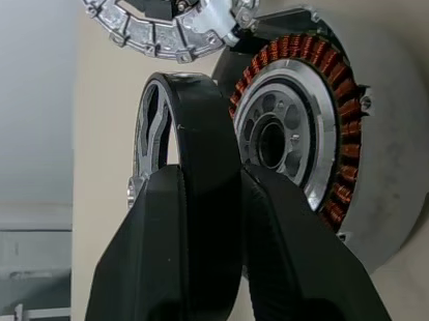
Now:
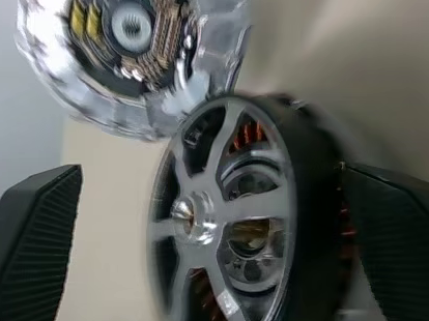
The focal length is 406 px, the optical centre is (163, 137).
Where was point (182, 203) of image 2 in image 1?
hidden
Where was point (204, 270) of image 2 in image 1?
hidden
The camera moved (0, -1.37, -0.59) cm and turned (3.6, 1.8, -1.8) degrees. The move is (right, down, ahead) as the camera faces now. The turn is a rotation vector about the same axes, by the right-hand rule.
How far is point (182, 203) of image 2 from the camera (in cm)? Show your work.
In image 1: hidden, so can't triangulate
Estimated depth: about 12.3 cm
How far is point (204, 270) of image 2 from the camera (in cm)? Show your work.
In image 1: hidden, so can't triangulate
Estimated depth: about 12.6 cm
